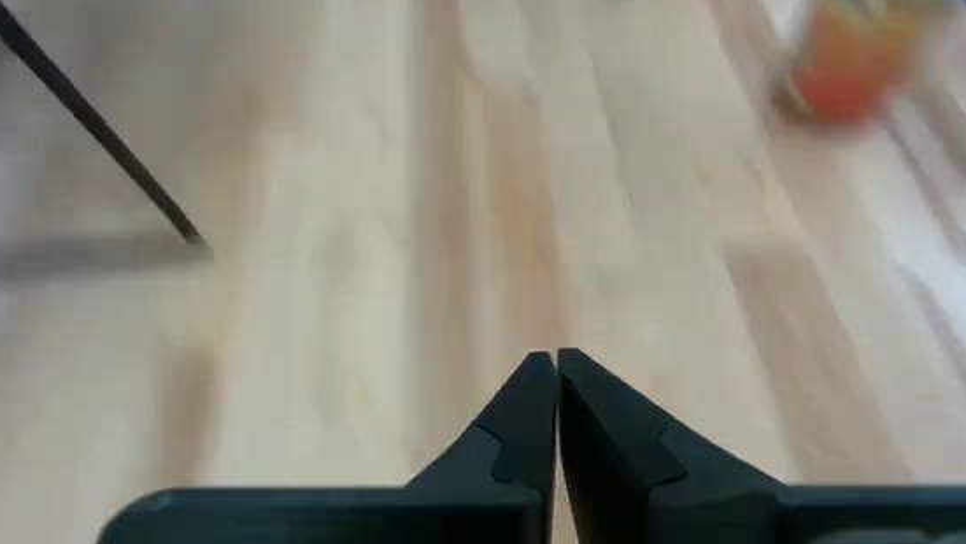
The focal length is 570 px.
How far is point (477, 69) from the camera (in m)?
0.391
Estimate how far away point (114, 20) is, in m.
0.436
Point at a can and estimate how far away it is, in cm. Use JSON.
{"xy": [886, 0], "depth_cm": 27.3}
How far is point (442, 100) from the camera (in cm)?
37.8
